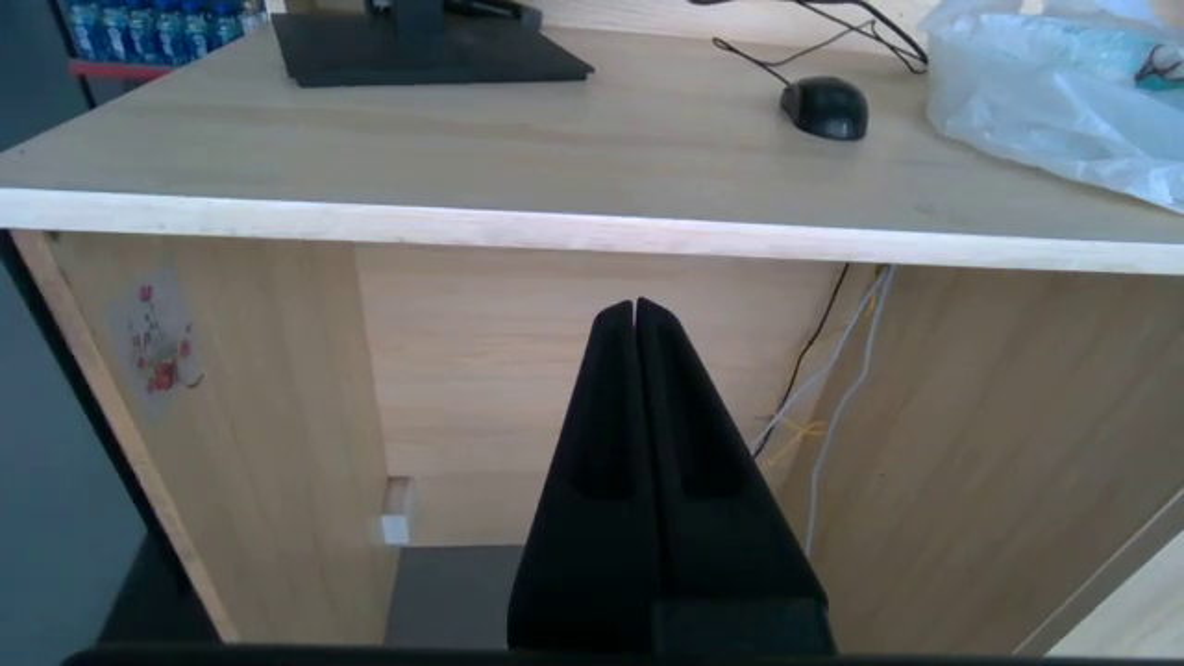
- Hit the black mouse sideways toward the farthest side edge of the frame. Which way is that, left or right?
- Left.
- After flipping this image so top swaps with bottom, is the bag at (x=1055, y=82) on the right or left?
- Right.
- Once the photo is flipped left to right, which side of the frame holds the bag at (x=1055, y=82), left or right?
- Left.
- After the wrist spins the camera 360 degrees about its viewing axis, where does the black mouse appear, right or left?
- Right.
